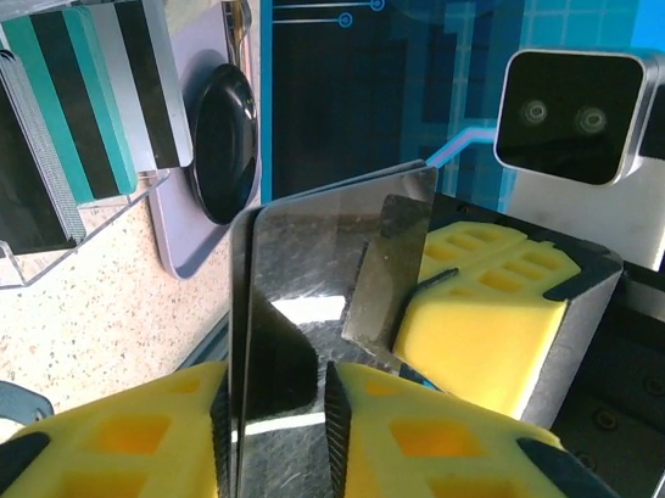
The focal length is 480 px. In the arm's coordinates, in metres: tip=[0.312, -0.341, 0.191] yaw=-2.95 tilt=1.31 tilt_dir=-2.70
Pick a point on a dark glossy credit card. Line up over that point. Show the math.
Dark glossy credit card: at (300, 273)
Spot straight below the gripper: (281, 385)
Error right in the picture ≈ -0.003 m
Error up in the picture ≈ 0.025 m
Picture right, in the arm's axes = (cos(yaw), sin(yaw)) = (cos(-2.95), sin(-2.95)) = (-0.982, -0.190)
Picture up, in the arm's axes = (-sin(yaw), cos(yaw)) = (0.190, -0.982)
Move = error right × picture right + error up × picture up = -0.003 × (-0.982, -0.190) + 0.025 × (0.190, -0.982) = (0.008, -0.024) m
Target = tip + move = (0.312, -0.341) + (0.008, -0.024) = (0.320, -0.365) m
Length of the move = √(0.008² + (-0.024)²) = 0.025 m
Lined up before the move (within 0.02 m)? 0.025 ≥ 0.02, so no
